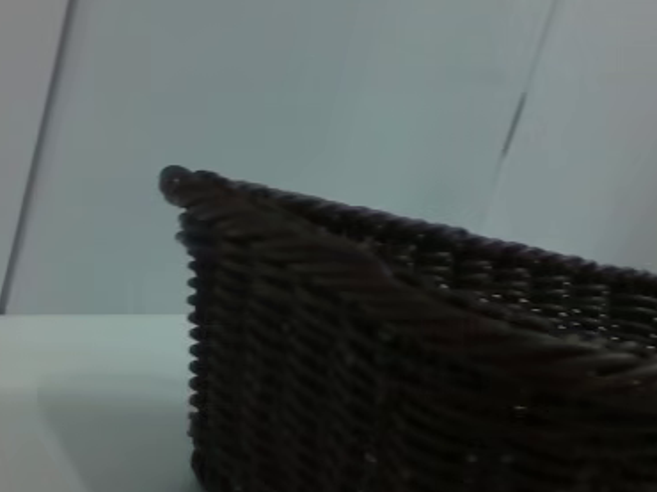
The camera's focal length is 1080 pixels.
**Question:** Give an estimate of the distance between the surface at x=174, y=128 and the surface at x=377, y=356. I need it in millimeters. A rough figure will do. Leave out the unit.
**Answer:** 283

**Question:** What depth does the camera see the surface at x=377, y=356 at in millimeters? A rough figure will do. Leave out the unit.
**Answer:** 298

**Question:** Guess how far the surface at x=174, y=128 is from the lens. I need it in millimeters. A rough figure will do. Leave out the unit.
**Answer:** 550

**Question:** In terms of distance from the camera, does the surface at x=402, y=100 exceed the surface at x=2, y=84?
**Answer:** Yep.

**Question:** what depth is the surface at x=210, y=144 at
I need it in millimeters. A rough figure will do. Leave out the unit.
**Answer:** 569

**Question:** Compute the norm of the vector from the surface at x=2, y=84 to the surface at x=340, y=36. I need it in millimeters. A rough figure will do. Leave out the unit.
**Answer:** 198

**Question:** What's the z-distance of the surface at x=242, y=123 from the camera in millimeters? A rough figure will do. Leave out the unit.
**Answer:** 577

